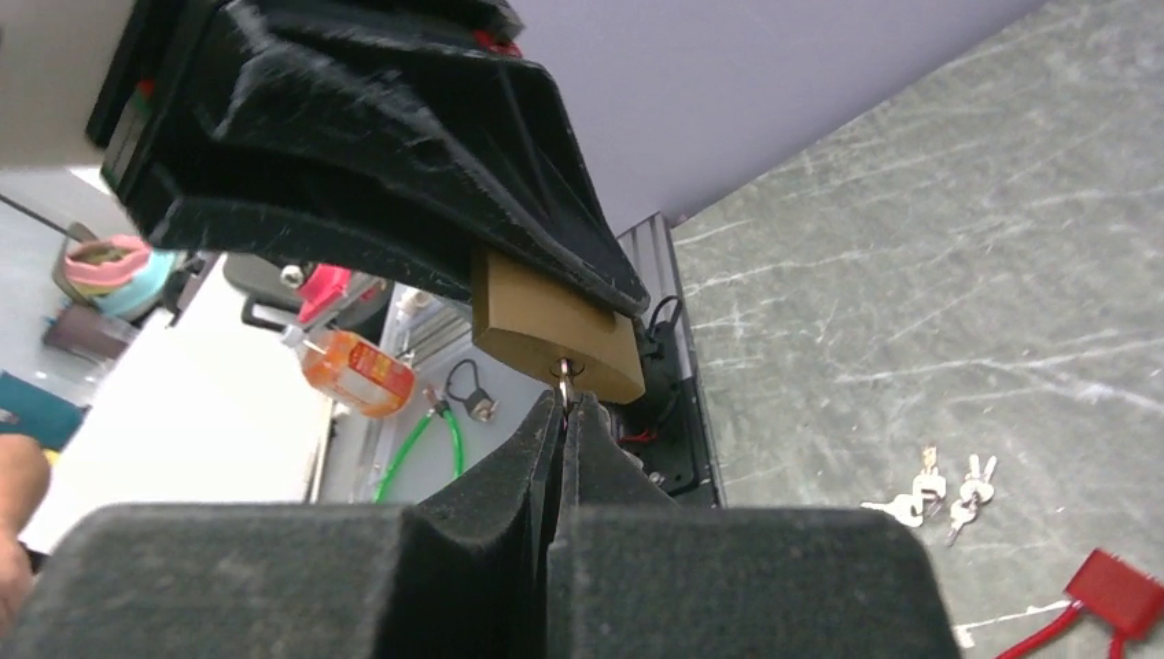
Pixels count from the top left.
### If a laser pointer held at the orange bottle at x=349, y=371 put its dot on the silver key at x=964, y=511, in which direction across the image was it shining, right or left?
right

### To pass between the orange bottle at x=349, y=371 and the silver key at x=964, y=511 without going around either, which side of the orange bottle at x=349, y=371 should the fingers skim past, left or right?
right

